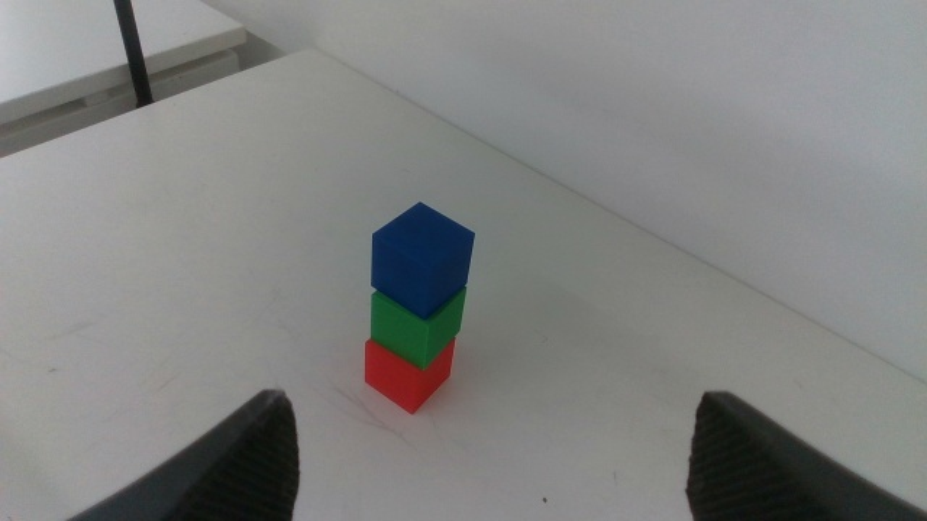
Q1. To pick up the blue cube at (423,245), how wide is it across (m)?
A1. 0.073 m

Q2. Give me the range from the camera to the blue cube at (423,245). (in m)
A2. 0.417 m

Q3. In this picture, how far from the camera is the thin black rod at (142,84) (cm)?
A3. 83.4 cm

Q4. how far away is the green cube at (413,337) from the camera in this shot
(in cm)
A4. 44.9 cm

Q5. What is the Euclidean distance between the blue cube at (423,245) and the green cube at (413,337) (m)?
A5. 0.071 m

